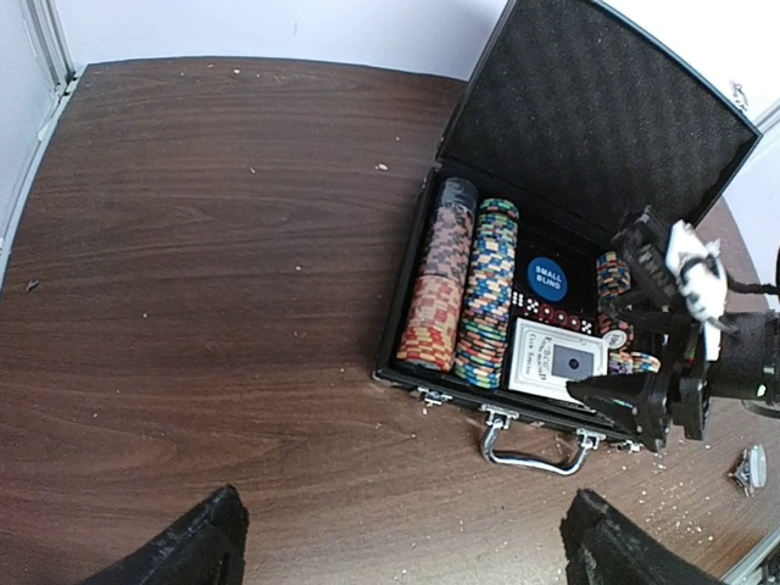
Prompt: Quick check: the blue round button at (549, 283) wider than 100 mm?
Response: Nope.

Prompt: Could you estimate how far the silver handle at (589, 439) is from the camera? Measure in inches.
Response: 12

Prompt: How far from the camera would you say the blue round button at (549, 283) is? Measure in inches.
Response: 15

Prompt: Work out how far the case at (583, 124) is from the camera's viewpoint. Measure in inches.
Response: 13

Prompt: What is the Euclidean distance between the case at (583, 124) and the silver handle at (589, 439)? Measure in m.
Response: 0.29

